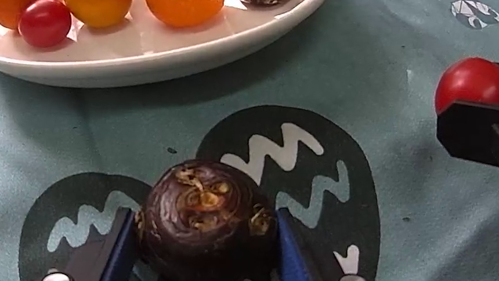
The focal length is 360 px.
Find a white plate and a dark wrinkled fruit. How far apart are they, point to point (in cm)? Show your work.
White plate: at (140, 64), depth ≈ 13.2 cm
Dark wrinkled fruit: at (208, 226), depth ≈ 10.3 cm
Gap across the image ≈ 5.9 cm
Depth gap = 13.2 - 10.3 = 2.9 cm
Total distance = sqrt(gap across the image^2 + depth gap^2) = sqrt(5.9^2 + 2.9^2) = 6.6 cm
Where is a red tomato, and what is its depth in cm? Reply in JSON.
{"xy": [46, 19], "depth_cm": 17.3}
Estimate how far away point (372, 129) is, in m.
0.15
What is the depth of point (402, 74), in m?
0.17
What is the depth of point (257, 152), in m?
0.14
